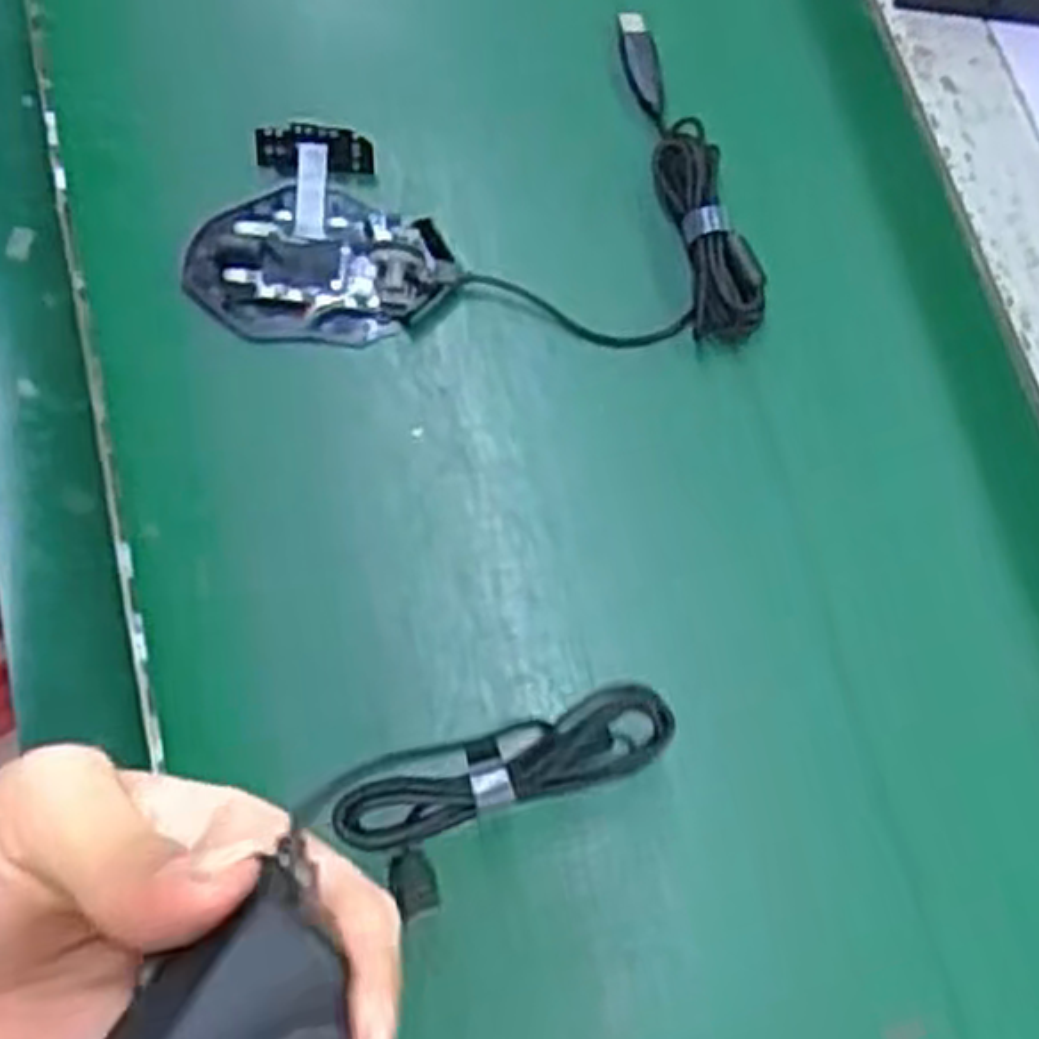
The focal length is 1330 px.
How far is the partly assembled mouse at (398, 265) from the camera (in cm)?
60.5
